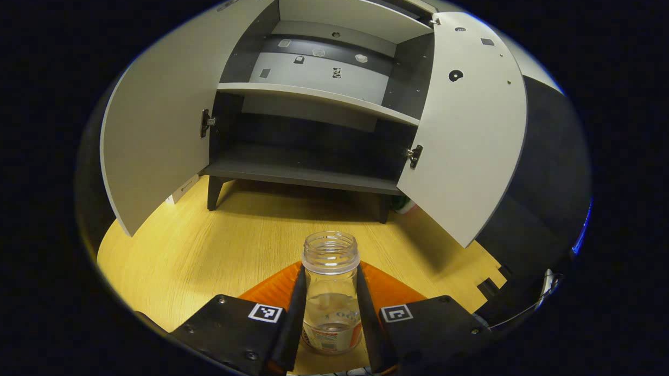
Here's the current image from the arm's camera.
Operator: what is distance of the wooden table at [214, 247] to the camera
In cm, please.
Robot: Around 25.9cm.
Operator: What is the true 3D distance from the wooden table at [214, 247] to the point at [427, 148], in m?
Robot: Around 0.485m.
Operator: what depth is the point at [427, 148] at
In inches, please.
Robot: Around 12.4in.
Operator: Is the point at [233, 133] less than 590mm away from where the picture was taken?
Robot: Yes.
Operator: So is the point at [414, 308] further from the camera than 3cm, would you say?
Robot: Yes.
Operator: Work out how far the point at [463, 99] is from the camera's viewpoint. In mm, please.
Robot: Around 217mm.
